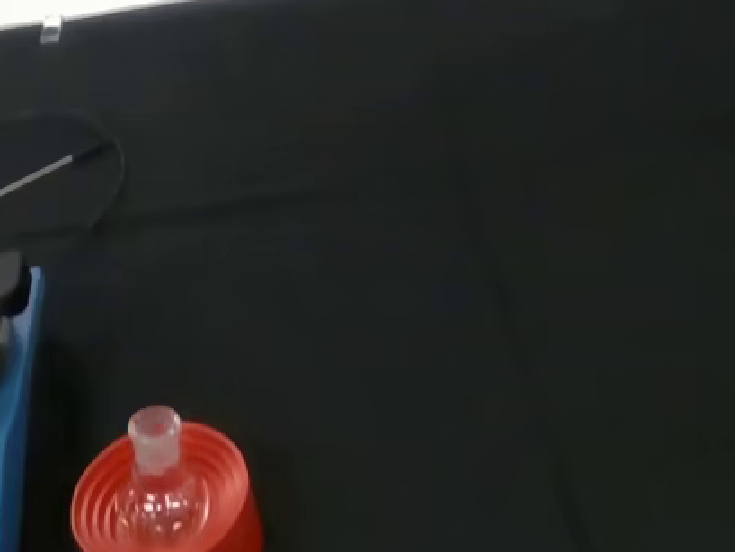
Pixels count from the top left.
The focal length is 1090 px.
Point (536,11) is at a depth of 100.4 centimeters.
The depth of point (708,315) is 71.0 centimeters.
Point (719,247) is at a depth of 75.5 centimeters.
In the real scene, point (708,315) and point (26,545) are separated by 43.6 centimeters, point to point.
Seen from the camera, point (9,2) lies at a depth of 267.1 centimeters.
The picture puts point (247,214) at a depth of 82.4 centimeters.
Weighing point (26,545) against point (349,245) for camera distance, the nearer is point (26,545).
